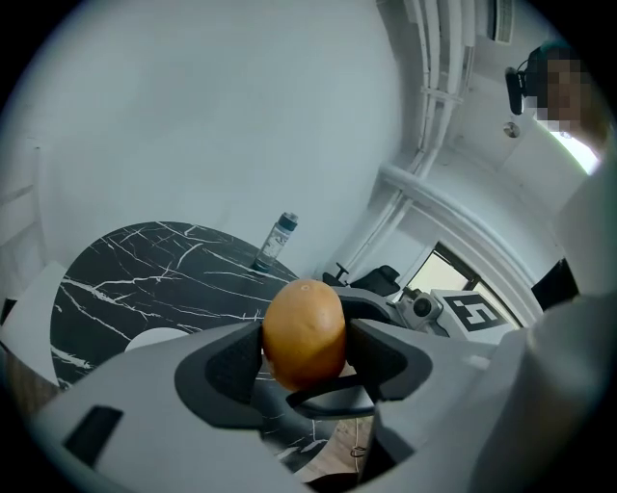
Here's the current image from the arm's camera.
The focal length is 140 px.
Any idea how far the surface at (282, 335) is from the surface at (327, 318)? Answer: The distance from the surface at (282, 335) to the surface at (327, 318) is 2.6 cm.
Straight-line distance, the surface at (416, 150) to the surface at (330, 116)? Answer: The estimated distance from the surface at (330, 116) to the surface at (416, 150) is 183.5 cm.
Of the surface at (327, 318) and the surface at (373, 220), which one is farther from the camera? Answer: Of the pair the surface at (373, 220) and the surface at (327, 318), the one farther out is the surface at (373, 220).
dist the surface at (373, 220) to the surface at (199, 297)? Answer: The distance separating the surface at (373, 220) and the surface at (199, 297) is roughly 215.7 cm.
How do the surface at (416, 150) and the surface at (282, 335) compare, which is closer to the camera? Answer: Comparing the surface at (416, 150) and the surface at (282, 335), the smaller distance from the camera belongs to the surface at (282, 335).
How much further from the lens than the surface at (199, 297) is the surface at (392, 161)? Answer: The difference in camera distance, the surface at (392, 161) minus the surface at (199, 297), is 147.2 cm.
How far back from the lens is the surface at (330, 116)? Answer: Measured from the camera, the surface at (330, 116) is 74.3 cm away.
